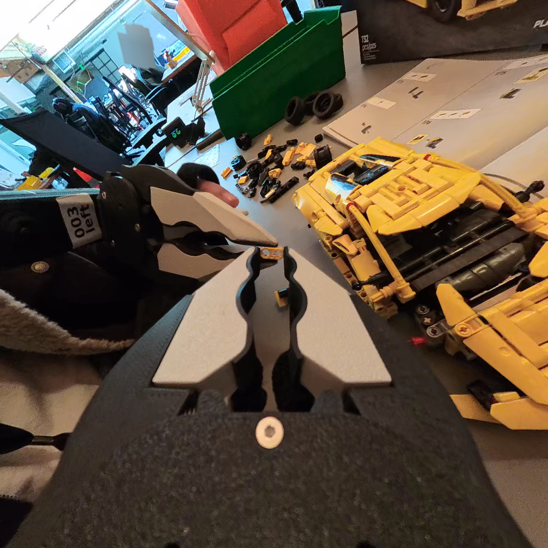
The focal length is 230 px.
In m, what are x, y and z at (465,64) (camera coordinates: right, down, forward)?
(0.262, -0.287, 0.314)

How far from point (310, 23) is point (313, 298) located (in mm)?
742

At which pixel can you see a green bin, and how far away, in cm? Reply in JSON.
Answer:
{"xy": [276, 83], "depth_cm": 45.7}

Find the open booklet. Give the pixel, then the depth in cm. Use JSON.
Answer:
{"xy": [444, 103], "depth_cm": 28.8}

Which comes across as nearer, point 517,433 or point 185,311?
point 185,311

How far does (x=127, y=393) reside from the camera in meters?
0.060

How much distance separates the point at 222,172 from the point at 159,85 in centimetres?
323.6

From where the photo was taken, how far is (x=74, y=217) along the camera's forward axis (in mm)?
176

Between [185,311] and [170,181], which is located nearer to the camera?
[185,311]

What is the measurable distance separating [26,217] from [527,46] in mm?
549

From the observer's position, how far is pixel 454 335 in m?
0.130

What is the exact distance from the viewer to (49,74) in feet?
14.504

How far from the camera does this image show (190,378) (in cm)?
6.4

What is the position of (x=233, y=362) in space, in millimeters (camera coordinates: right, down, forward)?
(-12, 26, 68)

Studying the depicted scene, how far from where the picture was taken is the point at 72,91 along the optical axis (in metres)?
4.574

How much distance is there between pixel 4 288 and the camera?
9.24 inches

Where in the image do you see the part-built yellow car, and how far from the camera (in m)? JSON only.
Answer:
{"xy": [415, 213], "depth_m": 0.147}

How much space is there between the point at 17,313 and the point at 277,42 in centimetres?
73.8

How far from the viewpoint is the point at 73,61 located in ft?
14.600

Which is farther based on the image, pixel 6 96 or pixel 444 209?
pixel 6 96
